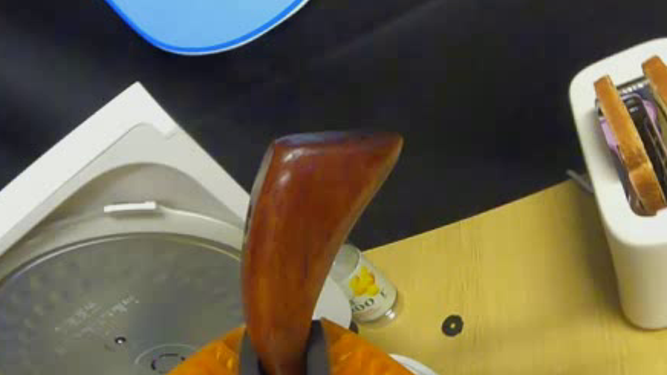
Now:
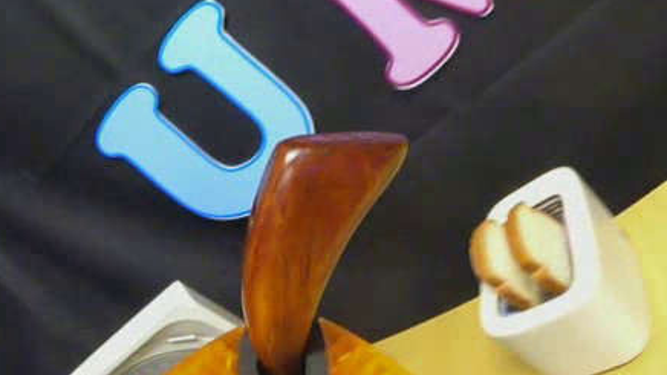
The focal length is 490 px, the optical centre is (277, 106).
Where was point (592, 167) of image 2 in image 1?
hidden
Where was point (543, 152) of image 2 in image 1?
[611, 34]
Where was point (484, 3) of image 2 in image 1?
out of view
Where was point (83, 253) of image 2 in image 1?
out of view
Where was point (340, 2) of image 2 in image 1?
out of view
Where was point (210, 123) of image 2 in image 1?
out of view
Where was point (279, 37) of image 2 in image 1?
out of view
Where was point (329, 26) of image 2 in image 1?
out of view
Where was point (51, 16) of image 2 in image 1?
out of view
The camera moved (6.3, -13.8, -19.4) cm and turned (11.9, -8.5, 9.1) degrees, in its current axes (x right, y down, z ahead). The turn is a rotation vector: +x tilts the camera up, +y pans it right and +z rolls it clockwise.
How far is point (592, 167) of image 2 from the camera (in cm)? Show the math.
In image 1: hidden, so can't triangulate
Depth ≈ 59.4 cm
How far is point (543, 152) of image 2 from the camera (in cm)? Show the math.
In image 1: (611, 34)
Lens distortion: too large to triangulate
Depth ≈ 60.9 cm
